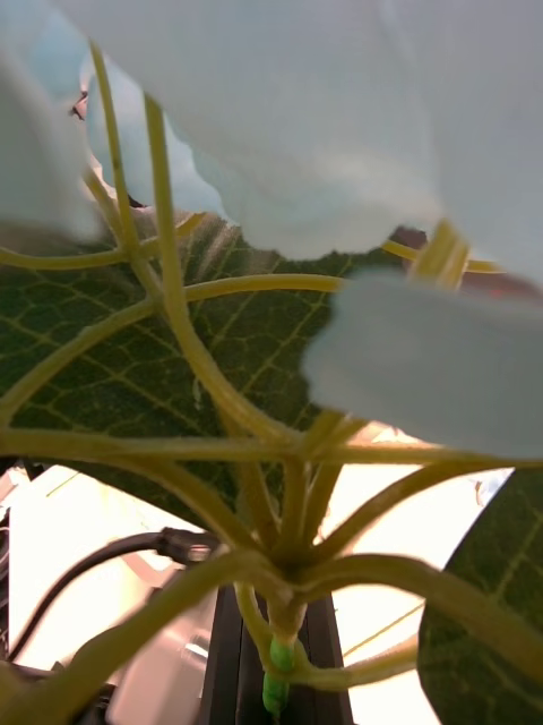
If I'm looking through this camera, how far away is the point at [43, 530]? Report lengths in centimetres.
About 74 cm from the camera.
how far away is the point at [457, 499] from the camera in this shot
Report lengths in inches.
Approximately 19 in.
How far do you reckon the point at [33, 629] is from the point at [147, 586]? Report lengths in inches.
They're about 7 in apart.
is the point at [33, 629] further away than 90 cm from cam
no
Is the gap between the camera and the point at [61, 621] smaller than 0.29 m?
no
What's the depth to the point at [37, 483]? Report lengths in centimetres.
Roughly 85 cm.
